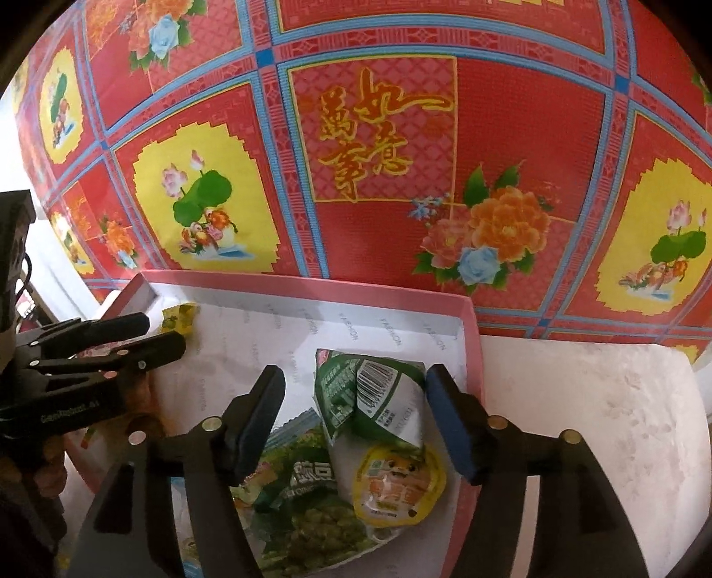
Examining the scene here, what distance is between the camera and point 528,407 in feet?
0.391

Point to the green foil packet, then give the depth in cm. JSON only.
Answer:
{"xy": [370, 396], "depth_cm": 10.2}

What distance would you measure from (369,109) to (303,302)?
120mm

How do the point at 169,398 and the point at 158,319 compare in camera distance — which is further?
the point at 158,319

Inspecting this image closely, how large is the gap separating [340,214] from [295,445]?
0.354ft

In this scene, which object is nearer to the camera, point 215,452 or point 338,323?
point 215,452

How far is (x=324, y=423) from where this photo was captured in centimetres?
10.6

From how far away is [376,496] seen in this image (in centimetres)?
8.1

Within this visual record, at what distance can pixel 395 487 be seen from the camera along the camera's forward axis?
8.3 centimetres

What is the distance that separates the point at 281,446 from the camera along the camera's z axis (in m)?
0.103

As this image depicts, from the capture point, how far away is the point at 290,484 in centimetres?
8.3

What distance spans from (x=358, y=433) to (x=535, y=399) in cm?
10.1

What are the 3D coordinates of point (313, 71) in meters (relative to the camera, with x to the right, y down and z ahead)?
(-0.017, -0.089, 0.079)

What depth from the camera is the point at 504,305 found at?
0.144 metres

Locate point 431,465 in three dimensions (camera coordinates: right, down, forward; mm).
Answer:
(30, 67, 92)

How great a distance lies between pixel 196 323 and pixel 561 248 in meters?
0.245

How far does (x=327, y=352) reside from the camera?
13.2cm

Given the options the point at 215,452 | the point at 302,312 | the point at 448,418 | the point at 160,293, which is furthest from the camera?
the point at 160,293
